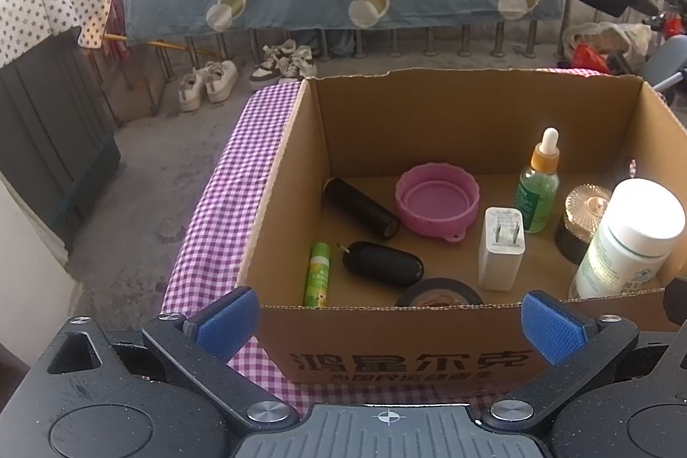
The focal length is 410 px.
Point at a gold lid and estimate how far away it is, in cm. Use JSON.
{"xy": [588, 199], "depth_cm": 29.0}
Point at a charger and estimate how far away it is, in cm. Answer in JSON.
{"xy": [503, 244], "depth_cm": 26.1}
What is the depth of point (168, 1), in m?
1.284
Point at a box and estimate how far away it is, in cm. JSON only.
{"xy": [360, 130], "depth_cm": 34.6}
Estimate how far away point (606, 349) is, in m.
0.076
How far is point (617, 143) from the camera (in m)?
0.341
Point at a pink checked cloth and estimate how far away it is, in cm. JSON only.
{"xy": [208, 264], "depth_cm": 31.5}
